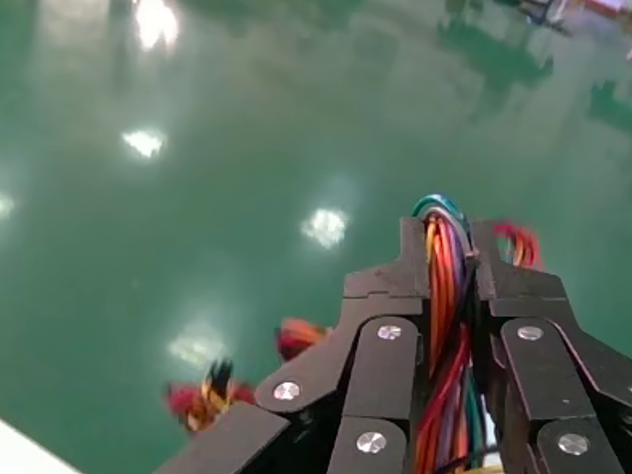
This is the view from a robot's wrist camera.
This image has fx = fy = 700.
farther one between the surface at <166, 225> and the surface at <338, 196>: The surface at <338, 196>
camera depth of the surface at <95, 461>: 1.54 metres
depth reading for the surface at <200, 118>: 2.82 metres
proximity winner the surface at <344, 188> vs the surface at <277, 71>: The surface at <344, 188>
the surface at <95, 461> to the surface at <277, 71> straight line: 2.24 metres
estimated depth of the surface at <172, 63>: 3.15 metres
